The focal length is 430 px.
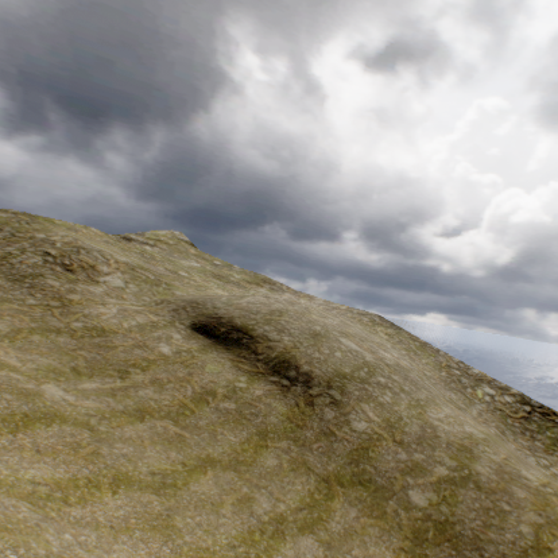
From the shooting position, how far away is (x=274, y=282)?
165 ft

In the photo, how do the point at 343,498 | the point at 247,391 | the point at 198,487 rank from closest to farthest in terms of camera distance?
the point at 198,487 < the point at 343,498 < the point at 247,391

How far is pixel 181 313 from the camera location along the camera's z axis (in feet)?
81.1

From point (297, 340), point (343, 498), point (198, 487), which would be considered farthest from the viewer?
point (297, 340)

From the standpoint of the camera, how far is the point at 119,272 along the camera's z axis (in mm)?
28077

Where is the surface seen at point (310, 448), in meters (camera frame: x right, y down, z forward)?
(1.18, 6.23, 15.12)

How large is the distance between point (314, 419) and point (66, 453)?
29.6 feet

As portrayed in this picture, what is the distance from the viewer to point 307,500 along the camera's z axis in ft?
41.4

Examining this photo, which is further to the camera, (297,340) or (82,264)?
(82,264)

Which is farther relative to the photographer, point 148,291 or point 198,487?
point 148,291

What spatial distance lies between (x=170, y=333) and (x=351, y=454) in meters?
11.0

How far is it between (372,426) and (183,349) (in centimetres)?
924

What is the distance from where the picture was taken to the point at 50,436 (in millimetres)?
11230

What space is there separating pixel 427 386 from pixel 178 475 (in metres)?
19.1

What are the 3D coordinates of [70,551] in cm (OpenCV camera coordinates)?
(-347, 461, 707)

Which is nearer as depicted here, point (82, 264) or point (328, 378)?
point (328, 378)

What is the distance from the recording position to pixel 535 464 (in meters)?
26.0

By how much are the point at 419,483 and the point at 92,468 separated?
34.4 feet

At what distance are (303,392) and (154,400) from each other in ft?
20.6

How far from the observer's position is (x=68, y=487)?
9.39m

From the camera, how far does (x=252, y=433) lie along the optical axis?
15381mm

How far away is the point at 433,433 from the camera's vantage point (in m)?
17.5

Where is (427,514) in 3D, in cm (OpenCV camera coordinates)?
(480, 761, 1286)
